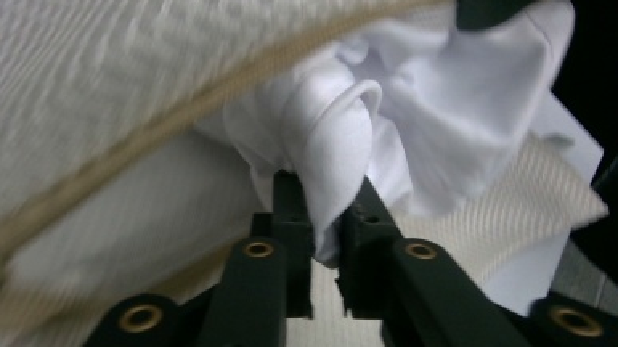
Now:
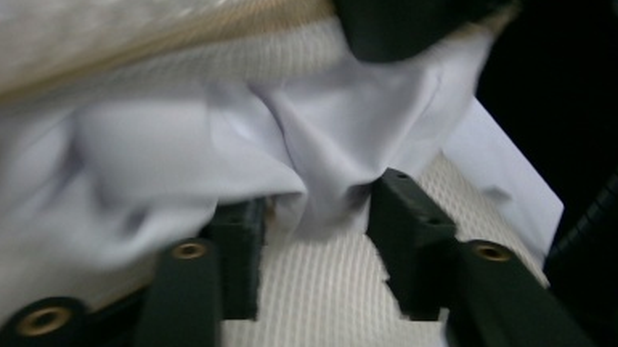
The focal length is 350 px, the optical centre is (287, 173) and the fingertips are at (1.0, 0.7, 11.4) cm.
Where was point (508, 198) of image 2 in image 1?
[569, 143]
